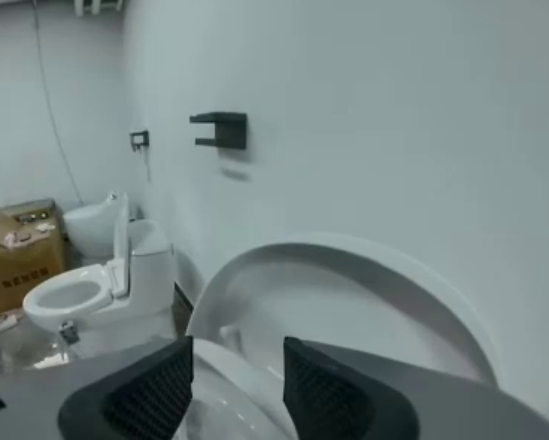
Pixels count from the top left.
For pixel x=85, y=127 and pixel x=191, y=203, whose distance to the camera is larger? pixel x=85, y=127
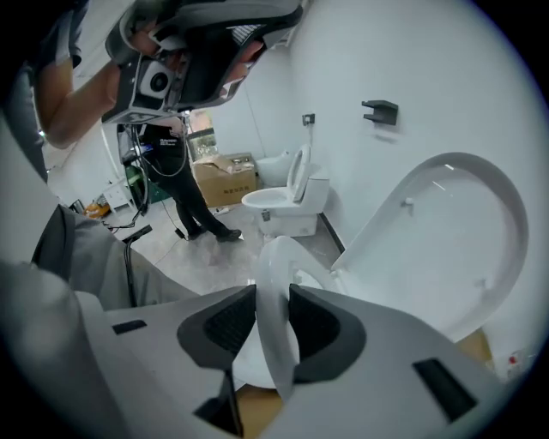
For pixel x=352, y=225 and pixel x=246, y=189, whose distance to the camera is larger? pixel x=246, y=189
